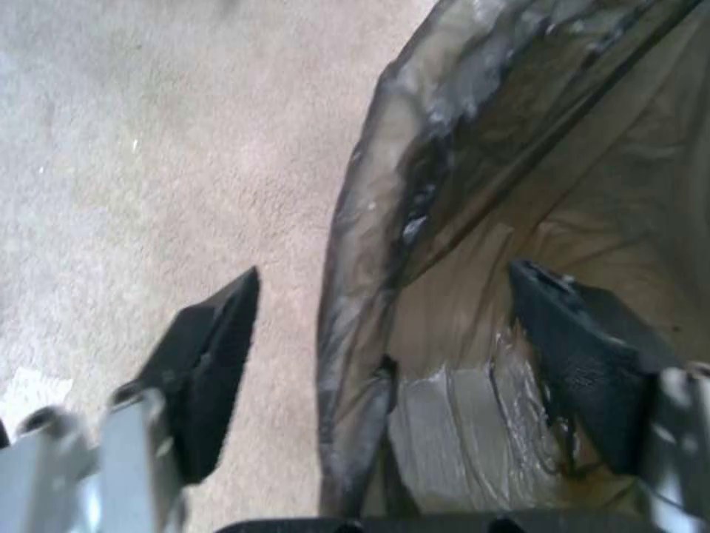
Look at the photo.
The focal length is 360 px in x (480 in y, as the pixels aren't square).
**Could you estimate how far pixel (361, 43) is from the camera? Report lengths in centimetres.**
Roughly 42.4cm.

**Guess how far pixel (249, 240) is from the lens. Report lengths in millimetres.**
Roughly 346mm.

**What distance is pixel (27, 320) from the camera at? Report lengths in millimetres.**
Roughly 302mm.

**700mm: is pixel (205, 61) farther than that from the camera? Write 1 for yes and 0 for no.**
0

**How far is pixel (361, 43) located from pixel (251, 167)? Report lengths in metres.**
Roughly 0.179m.

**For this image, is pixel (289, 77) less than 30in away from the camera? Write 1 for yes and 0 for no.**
1

